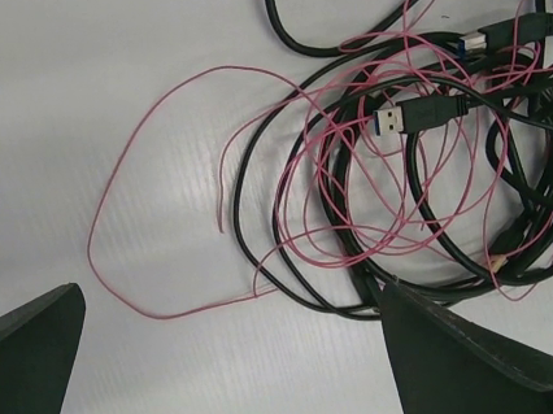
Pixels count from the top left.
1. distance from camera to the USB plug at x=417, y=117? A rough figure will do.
approximately 24 cm
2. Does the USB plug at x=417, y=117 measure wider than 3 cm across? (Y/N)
N
